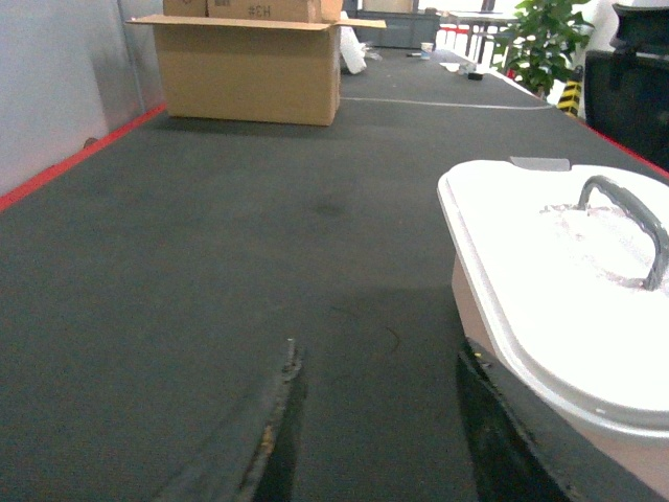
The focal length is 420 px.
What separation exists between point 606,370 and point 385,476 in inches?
7.46

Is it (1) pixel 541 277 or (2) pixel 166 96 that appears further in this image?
(2) pixel 166 96

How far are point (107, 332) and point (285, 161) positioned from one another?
22.16 inches

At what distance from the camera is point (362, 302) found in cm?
51.4

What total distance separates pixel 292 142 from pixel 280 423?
3.280ft

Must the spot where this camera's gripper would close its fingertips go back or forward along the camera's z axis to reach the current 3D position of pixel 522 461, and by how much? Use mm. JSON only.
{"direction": "back", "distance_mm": 28}

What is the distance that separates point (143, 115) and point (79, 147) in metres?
0.29

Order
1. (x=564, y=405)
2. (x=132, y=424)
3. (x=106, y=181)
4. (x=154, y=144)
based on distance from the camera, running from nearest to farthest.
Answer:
1. (x=564, y=405)
2. (x=132, y=424)
3. (x=106, y=181)
4. (x=154, y=144)

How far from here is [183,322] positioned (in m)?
0.47

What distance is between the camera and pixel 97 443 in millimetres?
350

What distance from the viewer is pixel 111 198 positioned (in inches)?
29.14

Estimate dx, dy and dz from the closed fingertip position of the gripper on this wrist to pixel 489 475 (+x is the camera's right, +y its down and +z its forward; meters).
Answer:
(0.021, 0.020, -0.017)

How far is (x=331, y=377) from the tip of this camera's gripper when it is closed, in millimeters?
328

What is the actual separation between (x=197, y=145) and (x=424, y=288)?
27.40 inches

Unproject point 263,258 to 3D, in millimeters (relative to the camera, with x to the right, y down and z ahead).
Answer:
(-108, -2, 592)

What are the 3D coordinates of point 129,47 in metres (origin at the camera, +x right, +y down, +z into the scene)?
(-0.566, -0.570, 1.122)

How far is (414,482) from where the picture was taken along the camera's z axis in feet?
1.08

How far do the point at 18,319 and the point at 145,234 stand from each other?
0.683 feet

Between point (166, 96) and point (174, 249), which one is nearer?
point (174, 249)

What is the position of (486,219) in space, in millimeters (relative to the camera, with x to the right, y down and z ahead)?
(125, -36, 362)

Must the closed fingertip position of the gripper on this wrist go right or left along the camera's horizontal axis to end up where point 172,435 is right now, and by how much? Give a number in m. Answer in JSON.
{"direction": "left", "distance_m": 0.152}

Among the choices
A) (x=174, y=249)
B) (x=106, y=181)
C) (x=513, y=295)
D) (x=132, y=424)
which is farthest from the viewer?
(x=106, y=181)

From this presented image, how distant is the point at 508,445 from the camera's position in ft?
0.25

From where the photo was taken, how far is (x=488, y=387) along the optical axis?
0.270 feet

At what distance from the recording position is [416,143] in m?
1.06

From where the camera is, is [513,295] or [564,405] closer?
[564,405]

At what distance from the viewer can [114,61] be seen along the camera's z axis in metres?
1.06
